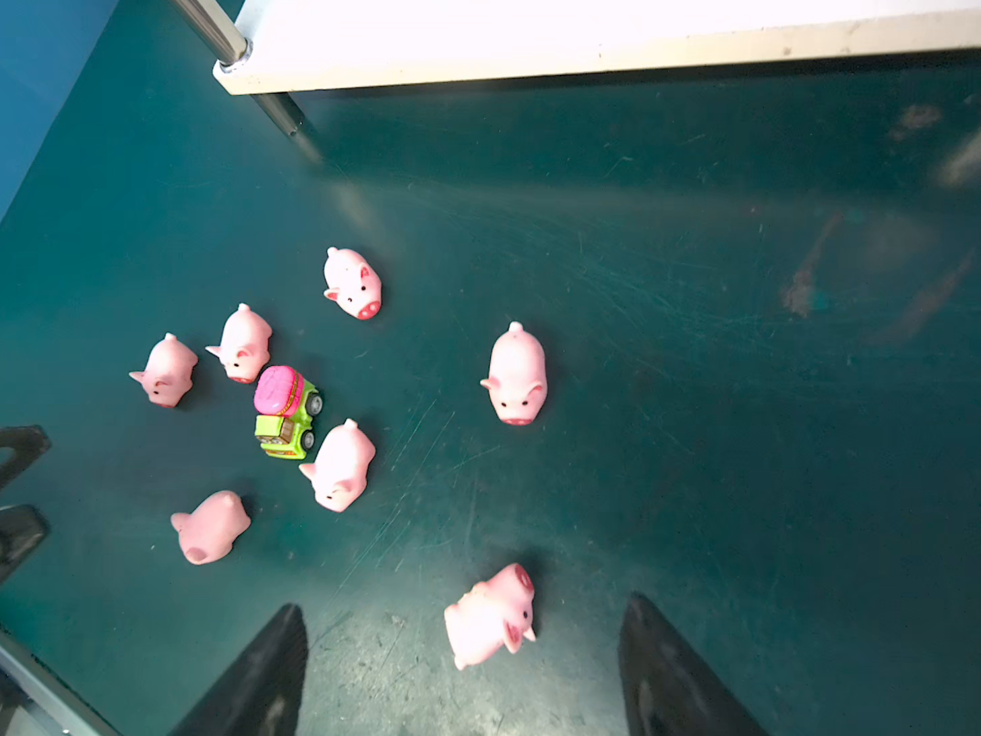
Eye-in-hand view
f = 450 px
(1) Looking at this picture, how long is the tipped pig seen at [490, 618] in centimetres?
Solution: It measures roughly 4.2 cm.
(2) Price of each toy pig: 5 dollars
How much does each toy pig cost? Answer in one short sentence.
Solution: Each toy pig costs 5 dollars.
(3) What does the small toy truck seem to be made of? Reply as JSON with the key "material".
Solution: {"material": "plastic"}
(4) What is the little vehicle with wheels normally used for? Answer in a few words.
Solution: Playing with as a toy
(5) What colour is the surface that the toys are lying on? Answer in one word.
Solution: Green
